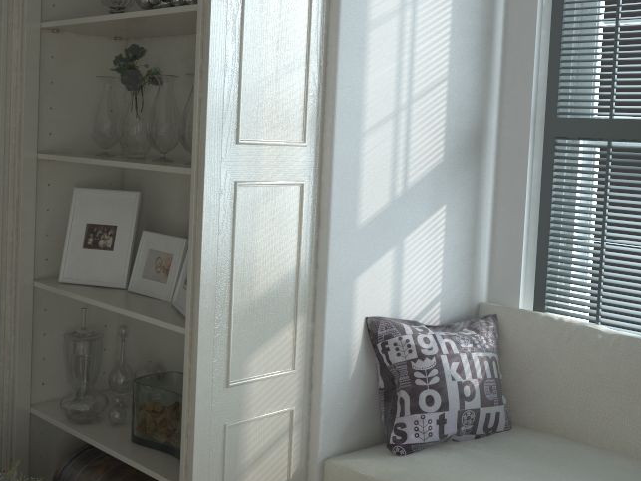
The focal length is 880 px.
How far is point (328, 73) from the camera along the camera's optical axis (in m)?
2.34

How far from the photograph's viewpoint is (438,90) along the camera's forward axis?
104 inches

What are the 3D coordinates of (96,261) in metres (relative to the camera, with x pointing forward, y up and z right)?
(2.76, -0.07, -0.70)

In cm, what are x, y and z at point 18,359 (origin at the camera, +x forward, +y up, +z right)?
(280, -38, -96)

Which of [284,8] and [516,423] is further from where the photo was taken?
[516,423]

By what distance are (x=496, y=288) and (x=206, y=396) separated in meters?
1.18

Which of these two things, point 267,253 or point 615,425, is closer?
point 267,253

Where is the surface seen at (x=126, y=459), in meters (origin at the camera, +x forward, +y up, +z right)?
(2.47, -0.60, -0.54)

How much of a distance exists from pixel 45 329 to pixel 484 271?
4.75 ft

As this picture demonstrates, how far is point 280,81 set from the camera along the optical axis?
7.32 ft

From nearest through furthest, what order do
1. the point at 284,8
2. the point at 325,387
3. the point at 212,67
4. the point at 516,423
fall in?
the point at 212,67, the point at 284,8, the point at 325,387, the point at 516,423

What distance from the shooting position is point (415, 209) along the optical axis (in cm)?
263

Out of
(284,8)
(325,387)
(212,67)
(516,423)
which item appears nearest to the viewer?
(212,67)

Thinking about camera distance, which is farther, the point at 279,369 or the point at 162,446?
the point at 162,446

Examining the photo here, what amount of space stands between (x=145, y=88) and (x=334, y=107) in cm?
67

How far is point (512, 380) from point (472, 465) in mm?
449

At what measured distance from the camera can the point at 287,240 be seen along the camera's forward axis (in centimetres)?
232

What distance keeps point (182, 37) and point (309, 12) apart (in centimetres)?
62

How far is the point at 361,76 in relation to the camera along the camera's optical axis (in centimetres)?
239

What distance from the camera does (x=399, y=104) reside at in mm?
2521

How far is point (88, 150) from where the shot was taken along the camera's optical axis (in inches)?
114

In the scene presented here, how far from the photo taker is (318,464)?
245cm

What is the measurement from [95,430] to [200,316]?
77 centimetres
